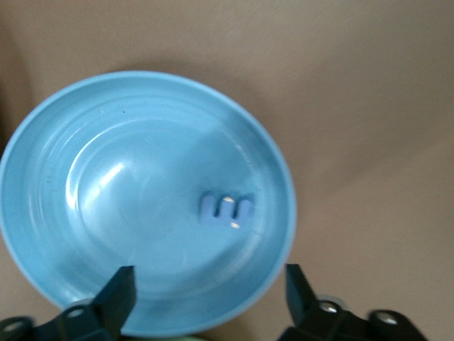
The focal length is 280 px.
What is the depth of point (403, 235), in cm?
23.5
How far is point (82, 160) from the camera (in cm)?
19.3
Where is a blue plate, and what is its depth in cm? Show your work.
Position in the image: (111, 168)
Edge pixels: (8, 143), (284, 259)
Apparent size = √((284 − 8)² + (259 − 143)²) = 299 px
True size ≈ 19.6 cm
Distance from the camera = focal length × true size ÷ apparent size = 280 × 19.6 ÷ 299 = 18.4 cm
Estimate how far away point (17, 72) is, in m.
0.178
